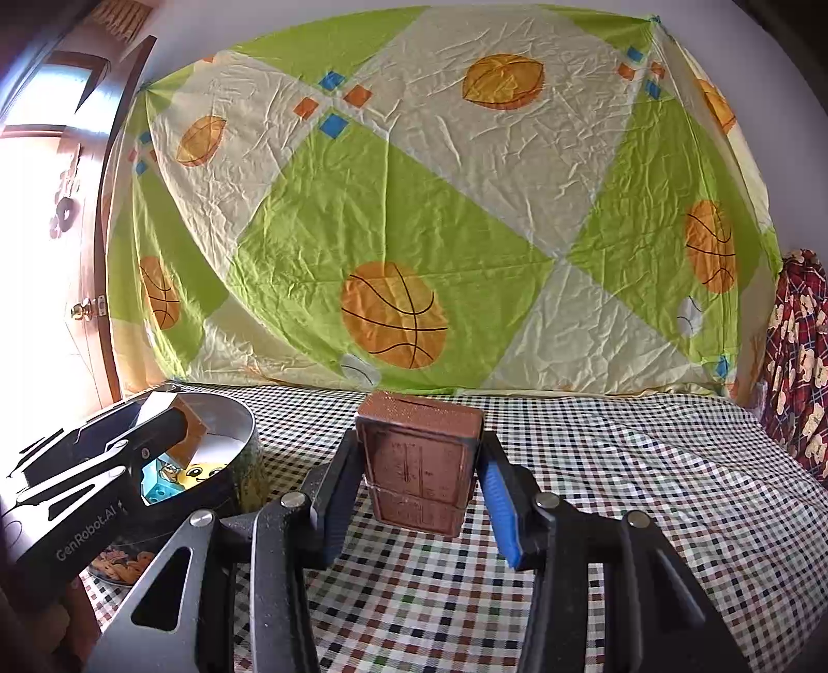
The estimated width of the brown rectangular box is 4.1 cm.
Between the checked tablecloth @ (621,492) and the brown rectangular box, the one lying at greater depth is the checked tablecloth.
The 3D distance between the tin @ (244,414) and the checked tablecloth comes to 38.9 cm.
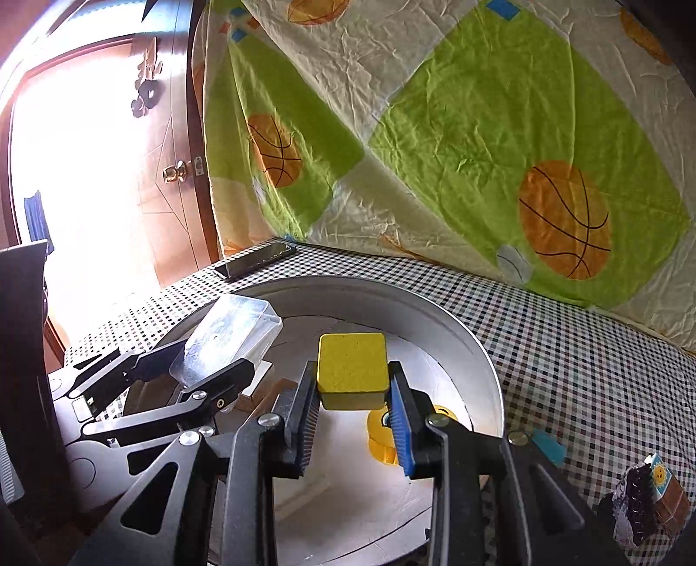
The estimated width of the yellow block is 2.9 cm.
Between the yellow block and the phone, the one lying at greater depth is the phone.
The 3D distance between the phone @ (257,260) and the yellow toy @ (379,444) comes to 41.4 cm.
